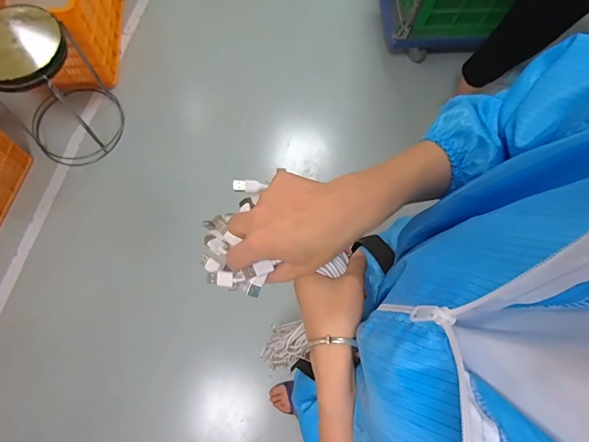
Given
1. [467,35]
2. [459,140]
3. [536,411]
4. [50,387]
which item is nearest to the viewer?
[536,411]

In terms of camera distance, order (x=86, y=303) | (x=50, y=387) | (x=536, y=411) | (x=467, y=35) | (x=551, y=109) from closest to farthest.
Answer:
1. (x=536, y=411)
2. (x=551, y=109)
3. (x=50, y=387)
4. (x=86, y=303)
5. (x=467, y=35)

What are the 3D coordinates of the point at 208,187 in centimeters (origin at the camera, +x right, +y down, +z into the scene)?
(-38.0, -14.9, 177.1)

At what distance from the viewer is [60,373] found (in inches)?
51.74

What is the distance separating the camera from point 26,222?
1.484 metres

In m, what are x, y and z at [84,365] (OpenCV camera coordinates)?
(-0.726, 0.498, 1.354)

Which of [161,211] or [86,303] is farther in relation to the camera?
[161,211]

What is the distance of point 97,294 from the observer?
4.770 feet

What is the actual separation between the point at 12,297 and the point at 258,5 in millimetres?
1510

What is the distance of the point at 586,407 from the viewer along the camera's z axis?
167mm

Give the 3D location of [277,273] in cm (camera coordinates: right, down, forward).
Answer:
(-1.7, 5.1, 39.1)

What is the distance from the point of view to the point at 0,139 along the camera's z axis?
1347mm

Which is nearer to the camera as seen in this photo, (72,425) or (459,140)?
(459,140)

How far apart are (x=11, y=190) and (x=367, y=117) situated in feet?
4.893

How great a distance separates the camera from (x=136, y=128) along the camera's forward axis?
168.5 centimetres

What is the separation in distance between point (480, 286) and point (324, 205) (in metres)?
0.136

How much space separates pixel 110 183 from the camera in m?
1.580

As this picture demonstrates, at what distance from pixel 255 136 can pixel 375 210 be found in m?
1.590

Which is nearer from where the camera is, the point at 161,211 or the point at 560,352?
the point at 560,352

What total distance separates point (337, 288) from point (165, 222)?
1.384m

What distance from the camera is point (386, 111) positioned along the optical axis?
6.099ft

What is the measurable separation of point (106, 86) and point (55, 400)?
3.909 ft

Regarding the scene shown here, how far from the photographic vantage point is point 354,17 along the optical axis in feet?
5.775
